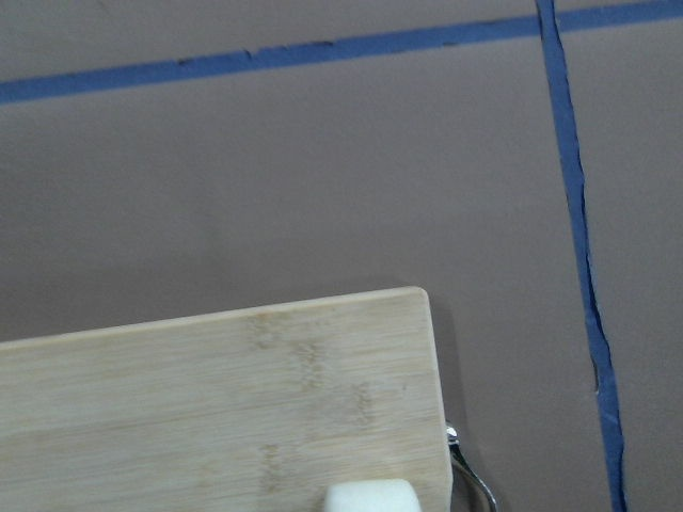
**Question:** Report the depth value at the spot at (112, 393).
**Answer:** Roughly 194 millimetres from the viewpoint.

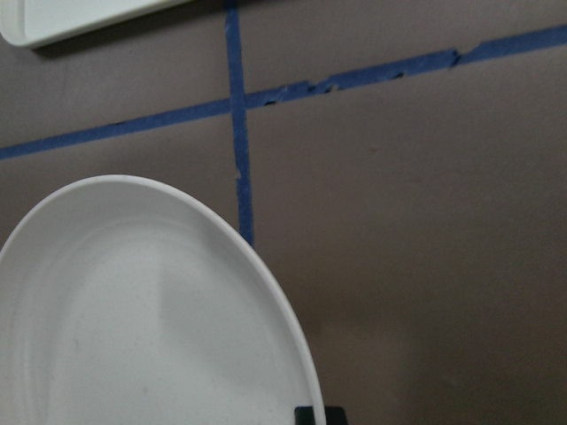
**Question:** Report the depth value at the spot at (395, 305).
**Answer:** Roughly 216 millimetres from the viewpoint.

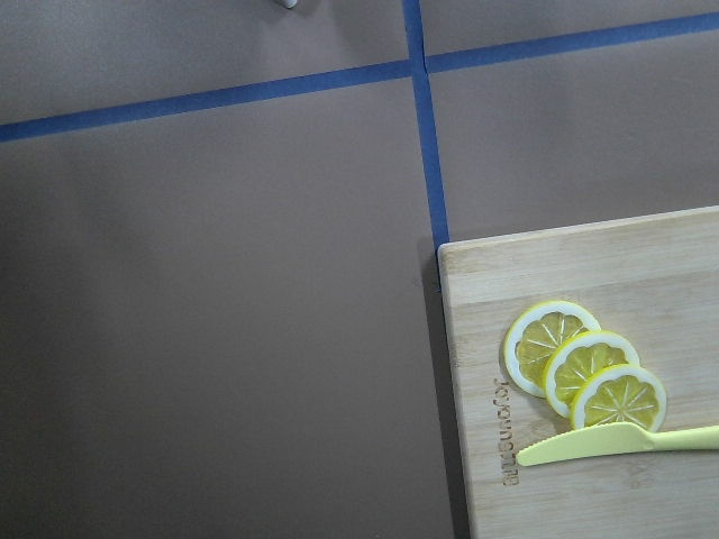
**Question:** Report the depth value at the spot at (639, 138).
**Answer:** Roughly 310 millimetres from the viewpoint.

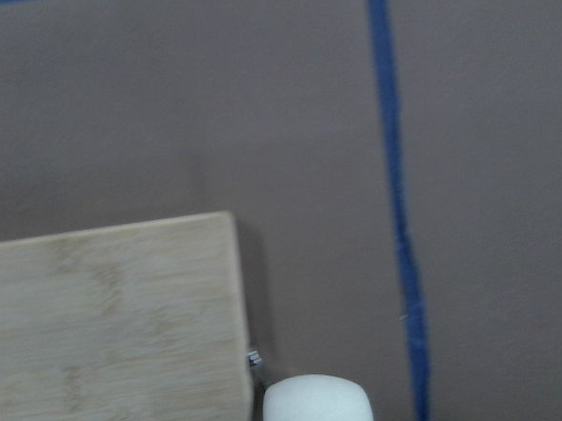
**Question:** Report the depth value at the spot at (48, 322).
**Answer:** Roughly 197 millimetres from the viewpoint.

